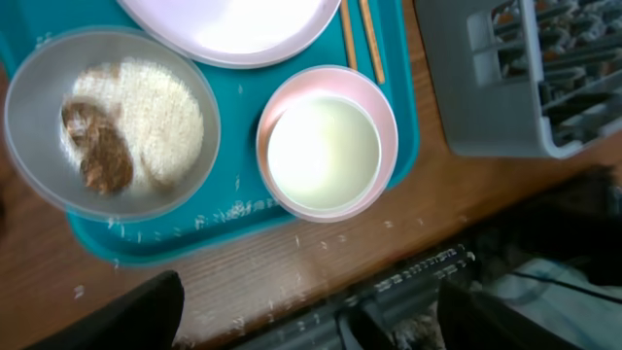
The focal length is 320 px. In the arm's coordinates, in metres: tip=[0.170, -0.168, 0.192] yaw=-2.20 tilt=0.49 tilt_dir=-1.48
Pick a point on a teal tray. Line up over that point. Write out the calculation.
Teal tray: pixel (231, 209)
Where the gripper would land: (228, 185)
Offset right in the picture ≈ 0.003 m
Offset up in the picture ≈ -0.021 m
Picture right, in the arm's axes = (cos(yaw), sin(yaw)) = (cos(-2.20), sin(-2.20)) = (-0.589, -0.808)
Picture up, in the arm's axes = (-sin(yaw), cos(yaw)) = (0.808, -0.589)
Move = offset right * picture right + offset up * picture up = 0.003 * (-0.589, -0.808) + (-0.021) * (0.808, -0.589) = (-0.019, 0.010) m
Target = tip + move = (0.170, -0.168) + (-0.019, 0.010) = (0.151, -0.158) m
Distance to move = sqrt((-0.019)^2 + 0.010^2) = 0.021 m
Lined up already (within 0.02 m)? 0.021 >= 0.02, so no
